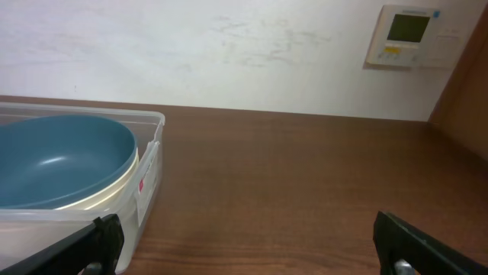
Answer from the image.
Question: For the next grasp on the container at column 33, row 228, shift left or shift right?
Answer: Left.

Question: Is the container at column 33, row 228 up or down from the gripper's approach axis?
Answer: Down.

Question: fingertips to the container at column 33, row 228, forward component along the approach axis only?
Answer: Roughly 7.1 centimeters.

